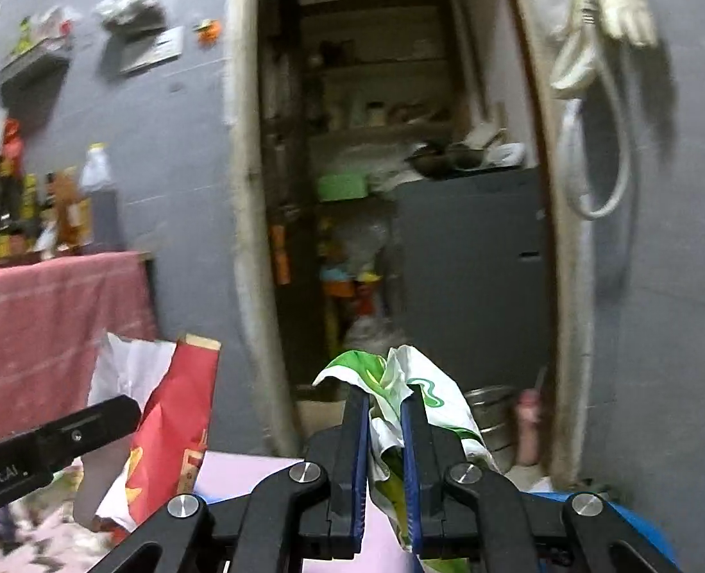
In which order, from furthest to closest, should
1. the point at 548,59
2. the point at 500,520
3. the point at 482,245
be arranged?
the point at 482,245 → the point at 548,59 → the point at 500,520

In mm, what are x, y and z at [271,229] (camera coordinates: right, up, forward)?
(-194, 135, 916)

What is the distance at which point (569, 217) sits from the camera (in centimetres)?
76.8

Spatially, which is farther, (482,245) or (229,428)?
(482,245)

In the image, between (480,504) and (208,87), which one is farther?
(208,87)

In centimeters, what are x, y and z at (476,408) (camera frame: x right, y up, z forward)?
(33.6, -33.2, 100.0)

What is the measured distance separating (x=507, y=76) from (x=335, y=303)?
125.6 cm

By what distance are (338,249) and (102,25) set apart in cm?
147.6

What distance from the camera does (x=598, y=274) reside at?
760mm

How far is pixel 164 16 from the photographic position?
72.8 cm

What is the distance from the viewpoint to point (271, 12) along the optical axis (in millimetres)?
1498

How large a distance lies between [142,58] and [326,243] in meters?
1.209

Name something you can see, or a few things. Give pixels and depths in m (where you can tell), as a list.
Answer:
- green wrapper (426, 385)
- desk (240, 468): 0.394 m

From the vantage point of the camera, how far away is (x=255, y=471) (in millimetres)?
387

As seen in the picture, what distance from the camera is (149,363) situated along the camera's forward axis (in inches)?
6.75

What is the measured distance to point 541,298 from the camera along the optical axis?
1164 mm

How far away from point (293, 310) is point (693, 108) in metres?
1.532

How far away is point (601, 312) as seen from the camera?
0.770 m
